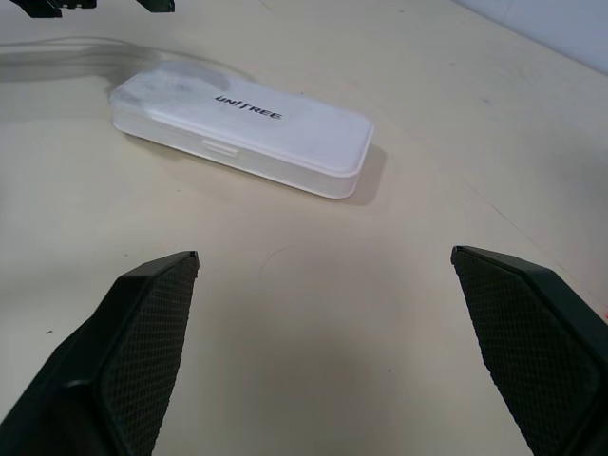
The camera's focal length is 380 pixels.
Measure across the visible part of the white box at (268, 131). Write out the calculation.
Actual size ≈ 17.9 cm
Edge pixels: (121, 85), (363, 162)
Size in pixels = √((363 − 121)² + (162 − 85)²) = 254 px
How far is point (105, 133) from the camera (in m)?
0.29
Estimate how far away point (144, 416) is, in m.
0.07
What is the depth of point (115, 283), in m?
0.07
